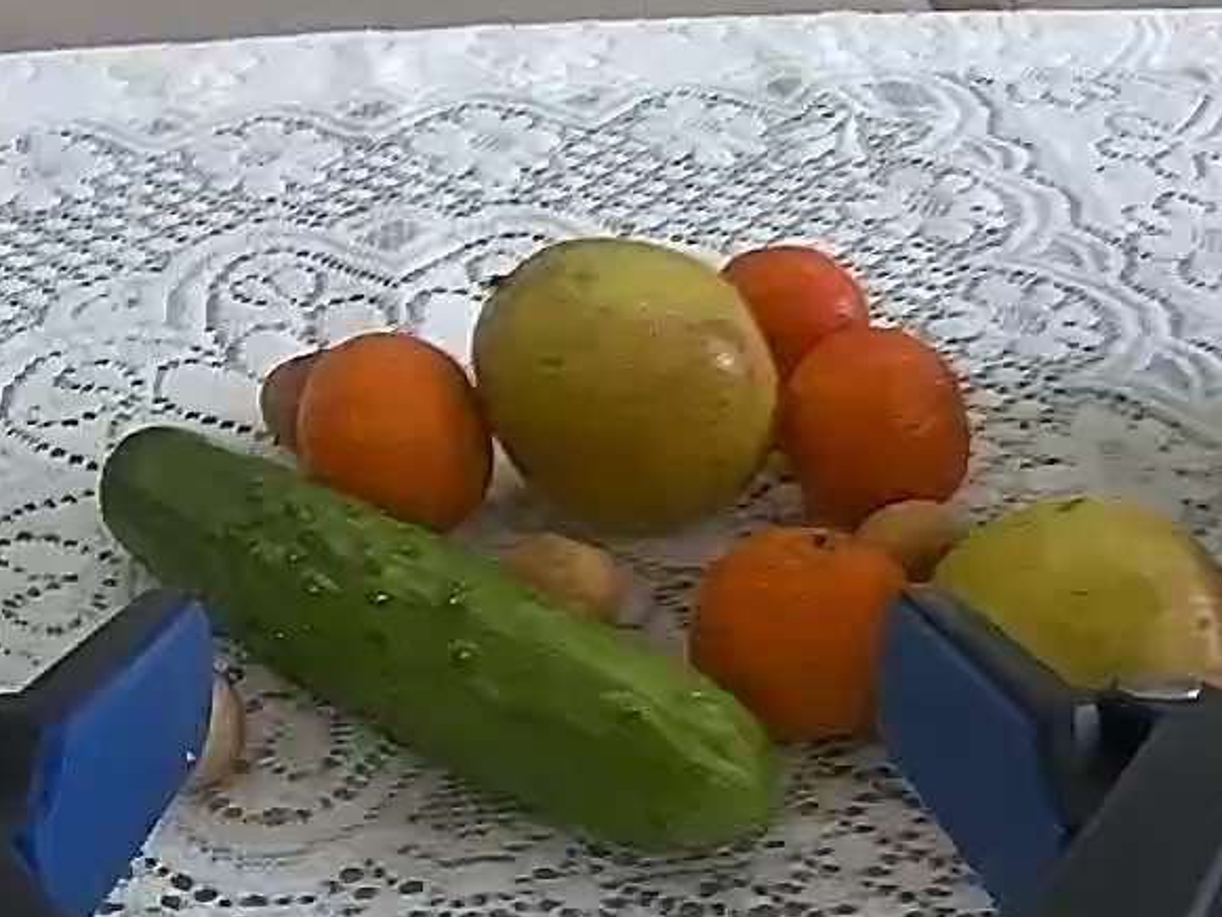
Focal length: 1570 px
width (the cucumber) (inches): 1.5
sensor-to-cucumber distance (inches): 10.8
